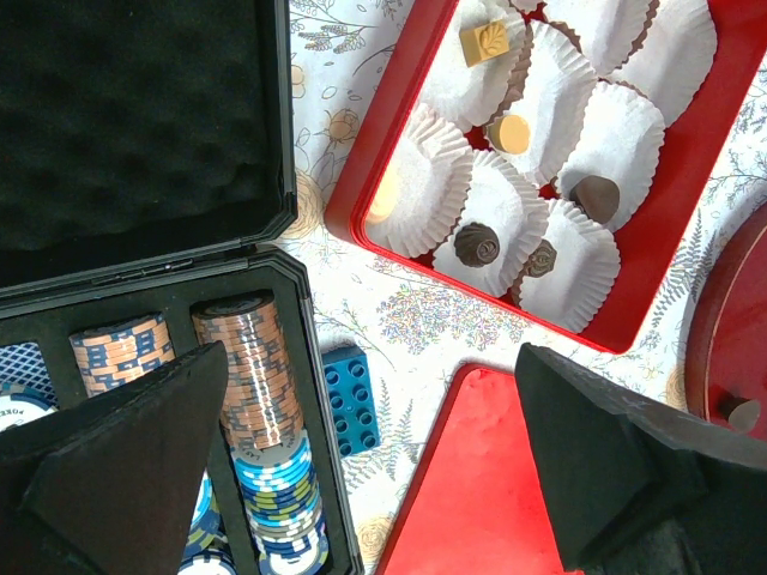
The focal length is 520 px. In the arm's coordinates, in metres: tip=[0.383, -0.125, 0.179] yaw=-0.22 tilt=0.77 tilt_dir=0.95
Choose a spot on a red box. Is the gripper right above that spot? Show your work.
Red box: pixel (704, 116)
Going straight down, the gripper lands at: (293, 293)
Gap right in the image ≈ 0.274 m
Gap up in the image ≈ 0.101 m
Image right, in the arm's axes = (cos(yaw), sin(yaw)) = (cos(-0.22), sin(-0.22)) = (0.976, -0.218)
Image up, in the arm's axes = (-sin(yaw), cos(yaw)) = (0.218, 0.976)
Move = gap right × image right + gap up × image up = 0.274 × (0.976, -0.218) + 0.101 × (0.218, 0.976) = (0.289, 0.039) m
Target = tip + move = (0.383, -0.125) + (0.289, 0.039) = (0.672, -0.086) m
Length of the move = √(0.289² + 0.039²) = 0.292 m
Lined up (within 0.02 m)? 0.292 ≥ 0.02, so no
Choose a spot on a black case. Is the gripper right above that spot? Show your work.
Black case: pixel (83, 182)
Going straight down, the gripper lands at: (293, 293)
Gap right in the image ≈ -0.087 m
Gap up in the image ≈ 0.052 m
Image right, in the arm's axes = (cos(yaw), sin(yaw)) = (cos(-0.22), sin(-0.22)) = (0.976, -0.218)
Image up, in the arm's axes = (-sin(yaw), cos(yaw)) = (0.218, 0.976)
Move = gap right × image right + gap up × image up = -0.087 × (0.976, -0.218) + 0.052 × (0.218, 0.976) = (-0.074, 0.070) m
Target = tip + move = (0.383, -0.125) + (-0.074, 0.070) = (0.309, -0.055) m
Length of the move = √((-0.074)² + 0.070²) = 0.102 m
Lined up (within 0.02 m)? 0.102 ≥ 0.02, so no
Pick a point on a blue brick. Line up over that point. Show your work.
Blue brick: pixel (346, 370)
Going straight down, the gripper lands at: (293, 293)
Gap right in the image ≈ 0.038 m
Gap up in the image ≈ -0.054 m
Image right, in the arm's axes = (cos(yaw), sin(yaw)) = (cos(-0.22), sin(-0.22)) = (0.976, -0.218)
Image up, in the arm's axes = (-sin(yaw), cos(yaw)) = (0.218, 0.976)
Move = gap right × image right + gap up × image up = 0.038 × (0.976, -0.218) + (-0.054) × (0.218, 0.976) = (0.025, -0.061) m
Target = tip + move = (0.383, -0.125) + (0.025, -0.061) = (0.408, -0.186) m
Length of the move = √(0.025² + (-0.061)²) = 0.066 m
Lined up before the move (within 0.02 m)? 0.066 ≥ 0.02, so no
